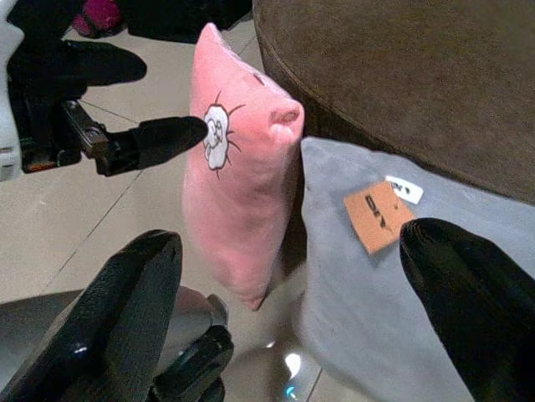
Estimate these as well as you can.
To bring the grey pillow at x=363, y=322 to the pink pillow at x=240, y=177, should the robot move it toward the left or the right side of the image?
[A] right
[B] left
Answer:
B
Which horizontal direction in the frame leads the orange-brown cardboard tag to the pink pillow at x=240, y=177?
[A] right
[B] left
Answer:
B
is a 1 inch opening between the fingers too small for the orange-brown cardboard tag?
[A] Yes
[B] No
Answer:
A
